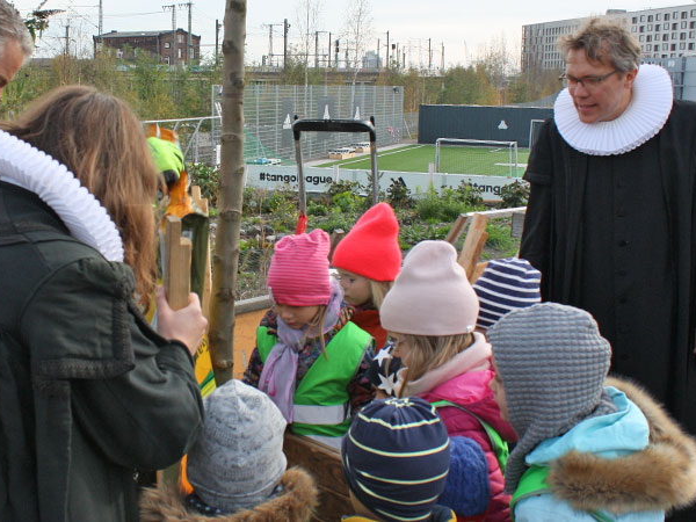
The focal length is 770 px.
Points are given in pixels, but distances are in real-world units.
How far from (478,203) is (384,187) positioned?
2.68 meters

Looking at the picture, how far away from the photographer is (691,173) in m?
2.70

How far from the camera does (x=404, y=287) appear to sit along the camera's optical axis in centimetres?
230

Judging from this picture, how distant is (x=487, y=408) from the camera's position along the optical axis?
2143 millimetres

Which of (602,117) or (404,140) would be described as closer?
(602,117)

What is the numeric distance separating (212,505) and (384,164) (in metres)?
28.2

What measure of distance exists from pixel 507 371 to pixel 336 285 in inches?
42.7

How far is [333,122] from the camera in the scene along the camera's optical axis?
4.04 m

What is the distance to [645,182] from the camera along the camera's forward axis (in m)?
2.74

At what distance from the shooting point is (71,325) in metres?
1.19

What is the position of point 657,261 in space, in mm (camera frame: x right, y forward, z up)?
(1091, 2752, -2)

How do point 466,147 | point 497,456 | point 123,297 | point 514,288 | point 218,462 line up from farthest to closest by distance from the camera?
point 466,147 > point 514,288 > point 497,456 > point 218,462 > point 123,297

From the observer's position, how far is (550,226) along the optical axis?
2991mm

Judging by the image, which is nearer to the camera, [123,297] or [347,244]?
[123,297]

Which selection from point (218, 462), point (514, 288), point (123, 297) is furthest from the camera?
point (514, 288)

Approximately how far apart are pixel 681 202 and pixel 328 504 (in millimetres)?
1599

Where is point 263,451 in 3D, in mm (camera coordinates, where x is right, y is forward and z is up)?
(-185, 1673, -419)

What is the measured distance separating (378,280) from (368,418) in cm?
126

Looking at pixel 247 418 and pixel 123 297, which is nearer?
pixel 123 297

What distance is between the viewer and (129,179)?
1.39 m

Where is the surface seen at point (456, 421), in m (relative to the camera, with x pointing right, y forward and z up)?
(0.30, 2.13, -0.44)

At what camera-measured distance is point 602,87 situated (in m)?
2.72

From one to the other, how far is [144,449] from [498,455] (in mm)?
1168
